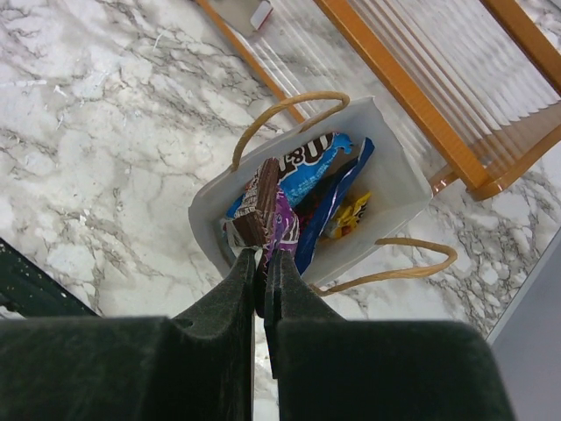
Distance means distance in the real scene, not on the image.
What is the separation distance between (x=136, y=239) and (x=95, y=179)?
0.286ft

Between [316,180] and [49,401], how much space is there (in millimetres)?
244

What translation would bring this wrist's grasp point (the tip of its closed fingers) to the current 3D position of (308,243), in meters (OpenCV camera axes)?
(0.026, 0.004, 0.099)

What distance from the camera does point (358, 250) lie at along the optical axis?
0.249 meters

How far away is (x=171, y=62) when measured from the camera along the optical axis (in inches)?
17.00

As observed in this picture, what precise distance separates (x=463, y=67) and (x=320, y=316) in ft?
1.686

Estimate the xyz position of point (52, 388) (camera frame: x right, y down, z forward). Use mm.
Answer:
(-20, 16, 30)

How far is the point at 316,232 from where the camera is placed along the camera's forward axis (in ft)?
0.828

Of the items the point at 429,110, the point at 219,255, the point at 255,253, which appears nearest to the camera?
the point at 255,253

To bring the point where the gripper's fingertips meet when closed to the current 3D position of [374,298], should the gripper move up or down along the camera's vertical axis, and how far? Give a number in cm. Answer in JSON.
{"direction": "down", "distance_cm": 9.0}

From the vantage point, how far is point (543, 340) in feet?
1.356

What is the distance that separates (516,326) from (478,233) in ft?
0.429

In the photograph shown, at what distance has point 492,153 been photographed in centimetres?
34.7

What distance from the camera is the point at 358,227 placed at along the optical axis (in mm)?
345

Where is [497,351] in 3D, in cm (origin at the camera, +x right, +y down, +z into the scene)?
(28.0, 18.1, 44.4)

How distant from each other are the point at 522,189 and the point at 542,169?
0.041 metres

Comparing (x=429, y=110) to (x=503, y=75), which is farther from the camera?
(x=503, y=75)

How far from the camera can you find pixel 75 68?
1.380 feet

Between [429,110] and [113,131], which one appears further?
[113,131]

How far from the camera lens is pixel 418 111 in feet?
0.945

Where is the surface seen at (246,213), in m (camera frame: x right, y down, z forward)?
(-0.013, 0.001, 0.126)

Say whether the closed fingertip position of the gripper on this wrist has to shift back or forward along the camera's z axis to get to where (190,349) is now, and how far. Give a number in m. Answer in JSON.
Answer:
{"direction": "back", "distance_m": 0.112}

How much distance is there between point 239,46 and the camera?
0.419m

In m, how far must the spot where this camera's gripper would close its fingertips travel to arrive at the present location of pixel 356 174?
0.143

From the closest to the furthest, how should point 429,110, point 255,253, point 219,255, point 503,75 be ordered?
point 255,253 → point 219,255 → point 429,110 → point 503,75

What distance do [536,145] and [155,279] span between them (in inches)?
15.93

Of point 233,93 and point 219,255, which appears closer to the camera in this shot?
point 219,255
